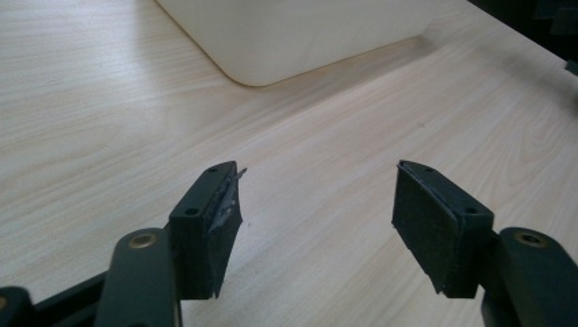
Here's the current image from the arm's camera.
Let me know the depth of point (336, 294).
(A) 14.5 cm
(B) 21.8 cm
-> (A) 14.5 cm
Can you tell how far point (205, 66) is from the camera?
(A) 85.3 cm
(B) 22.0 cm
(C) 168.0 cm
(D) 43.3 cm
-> (B) 22.0 cm
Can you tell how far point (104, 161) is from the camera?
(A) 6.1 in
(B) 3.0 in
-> (A) 6.1 in
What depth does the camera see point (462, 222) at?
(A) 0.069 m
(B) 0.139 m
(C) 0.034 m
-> (A) 0.069 m
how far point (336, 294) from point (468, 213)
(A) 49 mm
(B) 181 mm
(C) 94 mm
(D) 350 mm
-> (C) 94 mm
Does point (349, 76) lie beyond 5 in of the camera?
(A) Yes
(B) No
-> (A) Yes
